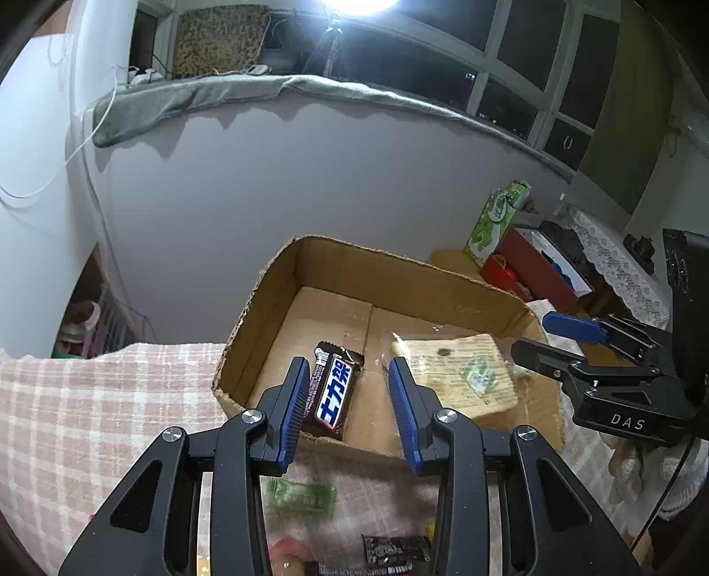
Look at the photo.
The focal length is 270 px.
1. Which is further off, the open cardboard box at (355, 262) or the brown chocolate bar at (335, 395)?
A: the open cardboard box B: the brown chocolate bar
A
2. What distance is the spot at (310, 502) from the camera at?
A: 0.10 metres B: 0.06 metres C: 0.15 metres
C
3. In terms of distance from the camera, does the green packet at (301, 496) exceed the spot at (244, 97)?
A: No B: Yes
A
